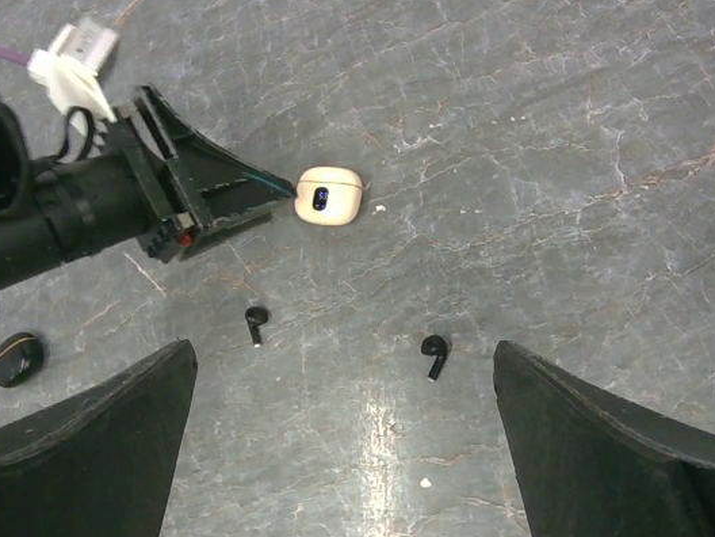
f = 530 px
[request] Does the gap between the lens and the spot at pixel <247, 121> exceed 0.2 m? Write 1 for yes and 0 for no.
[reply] 1
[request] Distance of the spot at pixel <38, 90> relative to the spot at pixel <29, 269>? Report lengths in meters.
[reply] About 0.395 m, straight-line.
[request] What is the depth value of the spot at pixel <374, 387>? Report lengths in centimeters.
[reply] Its depth is about 38.7 cm.
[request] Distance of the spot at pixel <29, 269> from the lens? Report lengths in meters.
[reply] The depth is 0.300 m.
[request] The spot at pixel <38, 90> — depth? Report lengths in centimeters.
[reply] That's 59.3 cm.
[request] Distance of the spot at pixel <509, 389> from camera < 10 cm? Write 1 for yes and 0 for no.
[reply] 0
